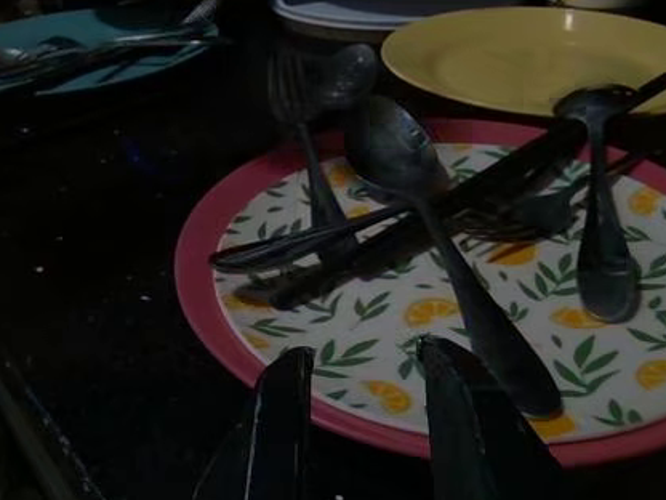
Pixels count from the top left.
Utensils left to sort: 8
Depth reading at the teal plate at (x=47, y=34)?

Approximately 48.8 centimeters

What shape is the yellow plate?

It is round.

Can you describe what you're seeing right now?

In dim light, my gripper is reaching toward a patterned plate with spoons, forks and other utensils on it, with more plates behind it on a dark surface.

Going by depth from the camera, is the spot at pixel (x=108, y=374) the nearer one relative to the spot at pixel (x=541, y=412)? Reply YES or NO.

NO

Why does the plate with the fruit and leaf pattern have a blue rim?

Its rim is actually pinkish red, not blue.

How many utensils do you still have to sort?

8 utensils

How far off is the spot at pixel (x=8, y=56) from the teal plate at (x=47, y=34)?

Approximately 4.8 centimeters

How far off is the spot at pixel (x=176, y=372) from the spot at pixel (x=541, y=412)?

Approximately 11.9 centimeters

